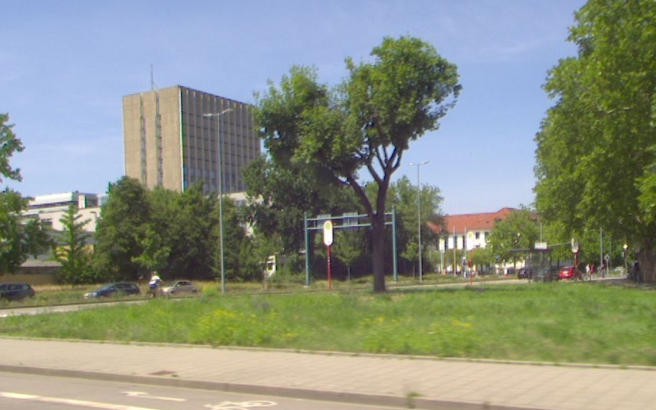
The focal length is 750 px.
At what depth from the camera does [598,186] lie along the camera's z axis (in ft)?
154

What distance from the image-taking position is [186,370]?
1211 centimetres

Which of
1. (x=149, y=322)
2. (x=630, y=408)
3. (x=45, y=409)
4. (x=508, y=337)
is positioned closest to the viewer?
(x=630, y=408)

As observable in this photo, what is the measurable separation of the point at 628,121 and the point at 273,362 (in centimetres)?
2846

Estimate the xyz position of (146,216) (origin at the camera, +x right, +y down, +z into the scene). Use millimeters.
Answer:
(-18450, 1259, 78484)

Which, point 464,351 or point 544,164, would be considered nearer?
point 464,351

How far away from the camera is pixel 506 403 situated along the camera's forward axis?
334 inches

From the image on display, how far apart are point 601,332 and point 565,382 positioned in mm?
5717

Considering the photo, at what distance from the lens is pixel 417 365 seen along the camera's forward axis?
461 inches

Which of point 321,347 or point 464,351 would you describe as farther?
point 321,347

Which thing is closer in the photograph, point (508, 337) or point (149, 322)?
point (508, 337)

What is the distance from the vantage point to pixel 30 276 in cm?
7839

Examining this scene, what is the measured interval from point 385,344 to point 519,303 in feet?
43.0

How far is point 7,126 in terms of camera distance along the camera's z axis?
6382 centimetres

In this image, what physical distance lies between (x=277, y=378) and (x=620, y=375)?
15.9 feet

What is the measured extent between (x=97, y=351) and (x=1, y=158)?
52.9 meters

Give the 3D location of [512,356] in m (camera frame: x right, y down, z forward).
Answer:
(2.88, 2.28, 11.48)

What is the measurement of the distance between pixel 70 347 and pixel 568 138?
35.2 metres

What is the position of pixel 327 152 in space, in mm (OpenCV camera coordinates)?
(20, -2001, 31083)

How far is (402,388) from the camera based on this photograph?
9725 mm

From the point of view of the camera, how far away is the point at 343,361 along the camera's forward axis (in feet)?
41.1

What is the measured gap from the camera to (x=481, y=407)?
8444 mm

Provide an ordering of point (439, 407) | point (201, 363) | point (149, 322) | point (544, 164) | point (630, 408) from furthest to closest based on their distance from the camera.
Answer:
1. point (544, 164)
2. point (149, 322)
3. point (201, 363)
4. point (439, 407)
5. point (630, 408)
